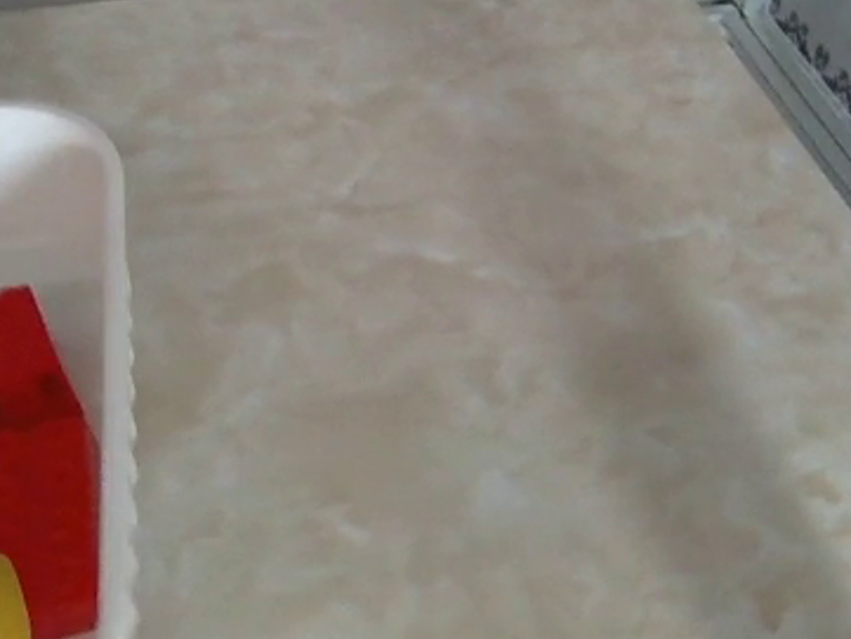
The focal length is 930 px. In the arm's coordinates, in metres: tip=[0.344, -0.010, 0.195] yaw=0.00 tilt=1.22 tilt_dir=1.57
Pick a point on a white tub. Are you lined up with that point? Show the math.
White tub: at (76, 173)
Where the gripper would land if lowered vertically: below the image
Offset right in the image ≈ -0.139 m
Offset up in the image ≈ 0.210 m
Image right, in the arm's axes = (cos(yaw), sin(yaw)) = (cos(0.00), sin(0.00)) = (1.000, 0.000)
Image up, in the arm's axes = (-sin(yaw), cos(yaw)) = (0.000, 1.000)
Move = offset right * image right + offset up * image up = -0.139 * (1.000, 0.000) + 0.210 * (0.000, 1.000) = (-0.139, 0.210) m
Target = tip + move = (0.344, -0.010) + (-0.139, 0.210) = (0.205, 0.200) m
Distance to move = sqrt((-0.139)^2 + 0.210^2) = 0.252 m
Lined up (within 0.02 m)? 0.252 >= 0.02, so no
